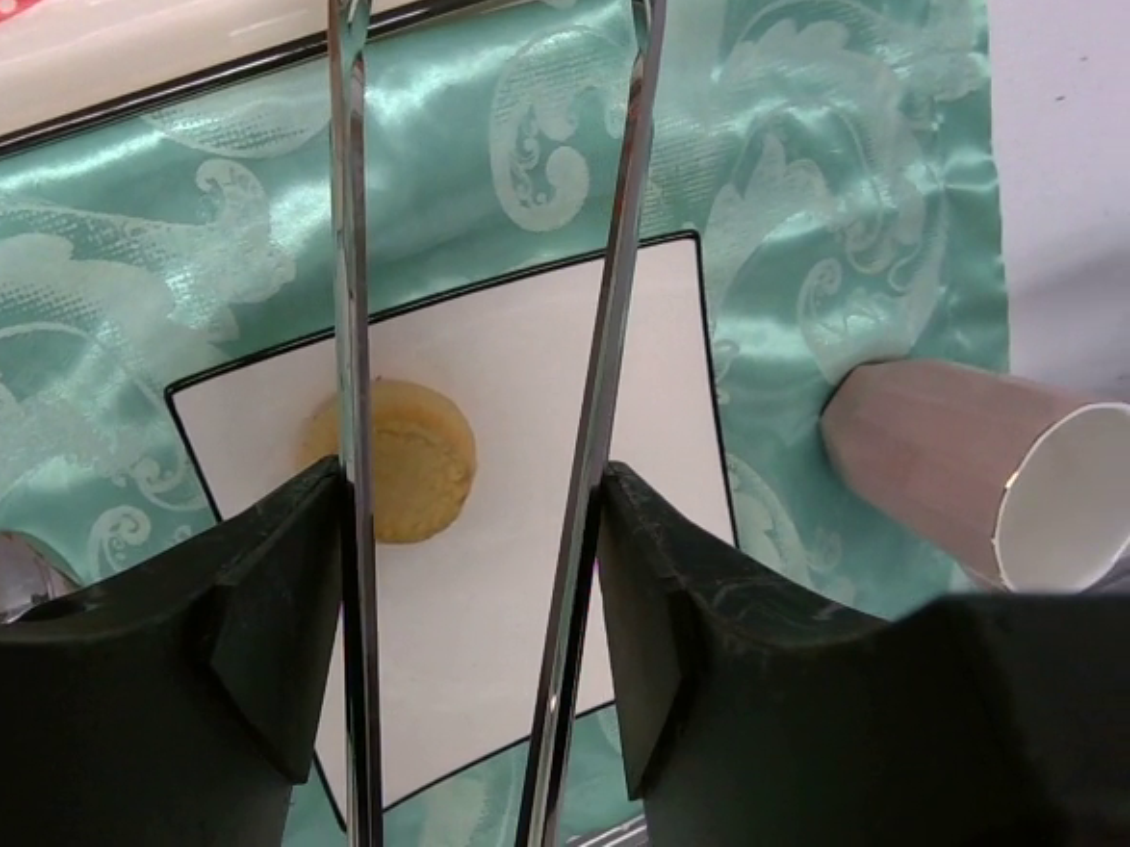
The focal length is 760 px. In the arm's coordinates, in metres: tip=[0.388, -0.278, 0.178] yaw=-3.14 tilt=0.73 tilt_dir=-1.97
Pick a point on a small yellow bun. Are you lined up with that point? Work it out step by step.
Small yellow bun: at (422, 432)
Spot straight below the gripper: (360, 354)
Gap right in the picture ≈ 0.017 m
Gap up in the picture ≈ -0.024 m
Picture right, in the arm's axes = (cos(yaw), sin(yaw)) = (cos(-3.14), sin(-3.14)) = (-1.000, -0.002)
Picture up, in the arm's axes = (-sin(yaw), cos(yaw)) = (0.002, -1.000)
Move = gap right × picture right + gap up × picture up = 0.017 × (-1.000, -0.002) + (-0.024) × (0.002, -1.000) = (-0.017, 0.024) m
New position = tip + move = (0.388, -0.278) + (-0.017, 0.024) = (0.371, -0.254) m
Length of the move = √((-0.017)² + 0.024²) = 0.029 m
Lined up (within 0.02 m)? 0.029 ≥ 0.02, so no
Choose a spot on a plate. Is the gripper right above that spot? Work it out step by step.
Plate: at (503, 345)
Spot straight below the gripper: (360, 354)
Gap right in the picture ≈ 0.057 m
Gap up in the picture ≈ 0.000 m
Picture right, in the arm's axes = (cos(yaw), sin(yaw)) = (cos(-3.14), sin(-3.14)) = (-1.000, -0.002)
Picture up, in the arm's axes = (-sin(yaw), cos(yaw)) = (0.002, -1.000)
Move = gap right × picture right + gap up × picture up = 0.057 × (-1.000, -0.002) + 0.000 × (0.002, -1.000) = (-0.057, 0.000) m
New position = tip + move = (0.388, -0.278) + (-0.057, 0.000) = (0.331, -0.278) m
Length of the move = √((-0.057)² + 0.000²) = 0.057 m
Lined up (within 0.02 m)? 0.057 ≥ 0.02, so no
